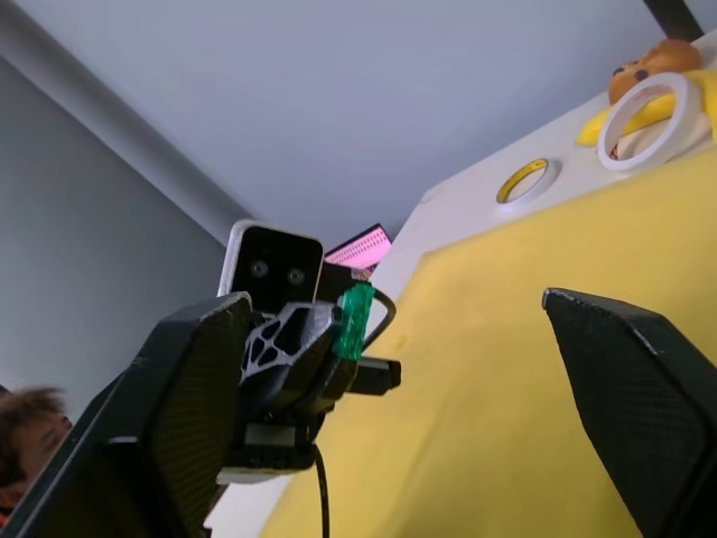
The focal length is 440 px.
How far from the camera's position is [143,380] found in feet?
0.20

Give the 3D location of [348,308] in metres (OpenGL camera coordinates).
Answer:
(-0.002, -0.011, -0.115)

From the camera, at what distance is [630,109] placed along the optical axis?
46.6 centimetres

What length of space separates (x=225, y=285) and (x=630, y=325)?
0.17 m

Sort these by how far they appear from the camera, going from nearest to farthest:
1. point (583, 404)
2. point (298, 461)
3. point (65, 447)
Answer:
point (65, 447)
point (583, 404)
point (298, 461)

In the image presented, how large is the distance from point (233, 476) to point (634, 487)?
13.1 centimetres

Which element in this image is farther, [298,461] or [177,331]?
[298,461]

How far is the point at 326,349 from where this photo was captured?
121 mm

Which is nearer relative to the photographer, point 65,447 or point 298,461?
point 65,447

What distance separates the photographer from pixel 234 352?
0.296 ft

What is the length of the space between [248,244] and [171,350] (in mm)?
144

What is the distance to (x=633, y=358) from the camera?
7.0cm

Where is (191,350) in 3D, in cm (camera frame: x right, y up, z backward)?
(-2.6, -1.3, -6.8)

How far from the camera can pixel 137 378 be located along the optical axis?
0.06m

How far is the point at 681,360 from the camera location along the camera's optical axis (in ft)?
0.21

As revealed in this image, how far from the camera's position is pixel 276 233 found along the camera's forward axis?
0.689 feet

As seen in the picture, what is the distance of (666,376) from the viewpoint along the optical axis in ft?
0.21

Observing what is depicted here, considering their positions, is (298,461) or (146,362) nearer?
(146,362)

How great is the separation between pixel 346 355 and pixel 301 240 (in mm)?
102

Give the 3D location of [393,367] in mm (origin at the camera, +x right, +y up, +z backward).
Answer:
(16, -44, -196)

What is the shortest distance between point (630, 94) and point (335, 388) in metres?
0.49

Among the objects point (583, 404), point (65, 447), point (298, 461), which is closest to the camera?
point (65, 447)

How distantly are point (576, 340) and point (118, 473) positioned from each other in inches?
3.30
